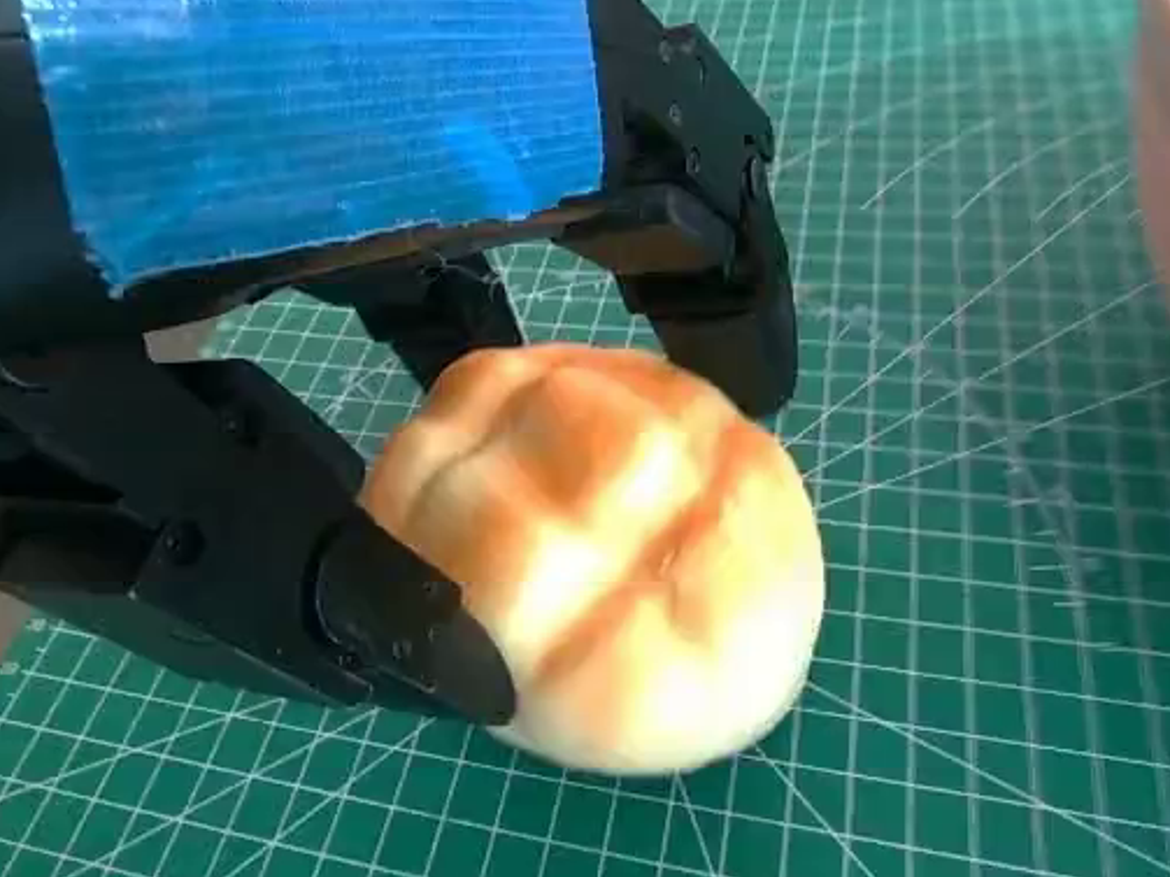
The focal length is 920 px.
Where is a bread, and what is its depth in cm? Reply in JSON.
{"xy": [624, 531], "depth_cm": 13.0}
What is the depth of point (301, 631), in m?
0.08
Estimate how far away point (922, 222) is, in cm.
23.7
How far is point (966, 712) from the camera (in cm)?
15.6
